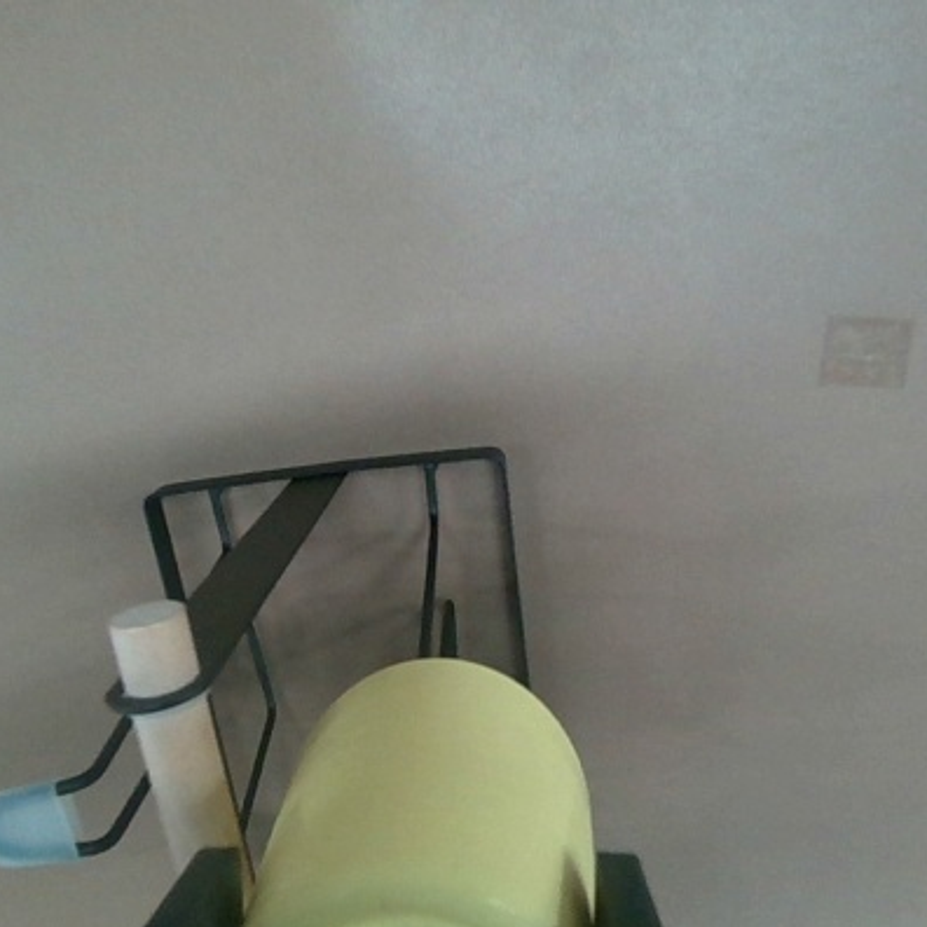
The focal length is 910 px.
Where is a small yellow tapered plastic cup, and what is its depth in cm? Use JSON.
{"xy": [420, 902], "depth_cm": 12.3}
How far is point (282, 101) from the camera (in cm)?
29.1
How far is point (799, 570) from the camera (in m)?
0.338
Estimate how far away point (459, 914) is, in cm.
12.3
